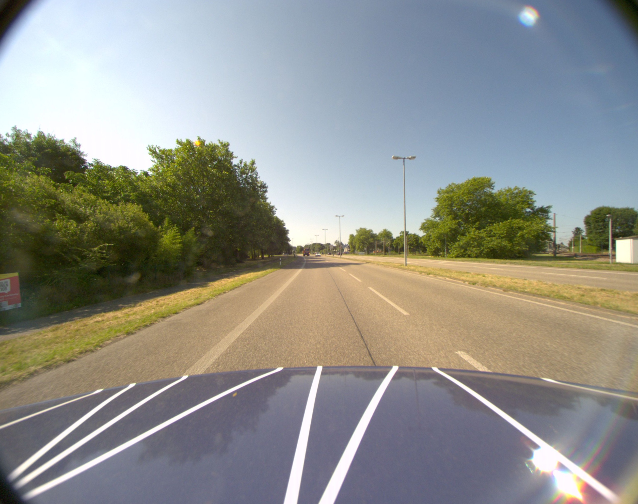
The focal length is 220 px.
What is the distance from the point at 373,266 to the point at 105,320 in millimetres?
19019

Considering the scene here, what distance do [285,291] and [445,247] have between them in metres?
43.5

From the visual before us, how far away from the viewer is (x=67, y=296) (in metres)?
9.25

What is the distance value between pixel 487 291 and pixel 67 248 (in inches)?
745

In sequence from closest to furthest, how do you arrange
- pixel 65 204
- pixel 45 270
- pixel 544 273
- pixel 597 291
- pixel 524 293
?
pixel 524 293
pixel 597 291
pixel 45 270
pixel 65 204
pixel 544 273

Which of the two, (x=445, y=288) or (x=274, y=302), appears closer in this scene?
(x=274, y=302)

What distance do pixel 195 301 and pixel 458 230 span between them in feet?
158

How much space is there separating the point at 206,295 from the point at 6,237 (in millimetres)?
7566

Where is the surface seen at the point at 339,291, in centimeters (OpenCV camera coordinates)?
(80, 152, 919)

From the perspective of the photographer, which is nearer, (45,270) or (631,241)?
(45,270)

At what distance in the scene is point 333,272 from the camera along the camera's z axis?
690 inches

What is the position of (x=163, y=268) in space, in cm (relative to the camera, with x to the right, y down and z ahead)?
(-1118, 103, 1602)

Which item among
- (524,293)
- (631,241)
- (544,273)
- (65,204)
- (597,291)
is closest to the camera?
(524,293)

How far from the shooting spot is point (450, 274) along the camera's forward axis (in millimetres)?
13699

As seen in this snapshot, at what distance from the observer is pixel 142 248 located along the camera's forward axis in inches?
561

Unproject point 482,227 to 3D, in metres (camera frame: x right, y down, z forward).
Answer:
(30.67, -5.05, 42.44)

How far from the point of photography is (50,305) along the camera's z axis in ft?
28.1

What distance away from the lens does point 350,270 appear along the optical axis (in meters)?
18.3

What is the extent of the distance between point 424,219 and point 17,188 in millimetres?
55701

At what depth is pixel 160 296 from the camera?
11852 millimetres

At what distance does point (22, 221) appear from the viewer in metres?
9.23

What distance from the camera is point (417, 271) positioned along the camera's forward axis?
15.3 m

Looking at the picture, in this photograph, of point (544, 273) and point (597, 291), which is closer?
point (597, 291)
